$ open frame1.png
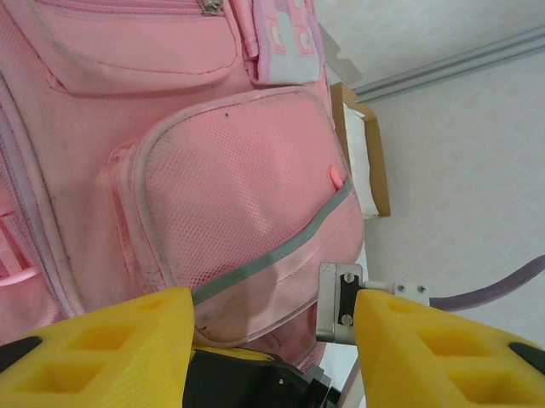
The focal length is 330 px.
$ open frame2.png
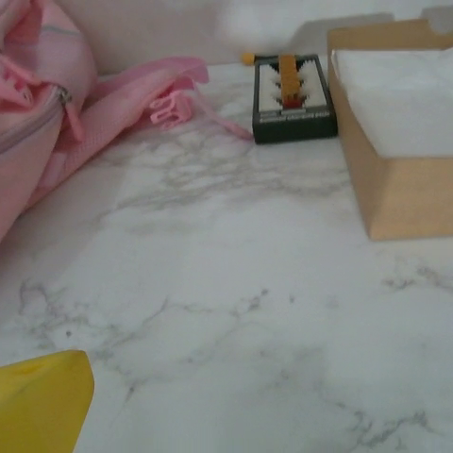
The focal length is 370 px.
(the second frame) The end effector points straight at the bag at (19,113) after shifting 174 mm left and 39 mm up.
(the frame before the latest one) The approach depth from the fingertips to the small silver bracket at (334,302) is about 49 mm.
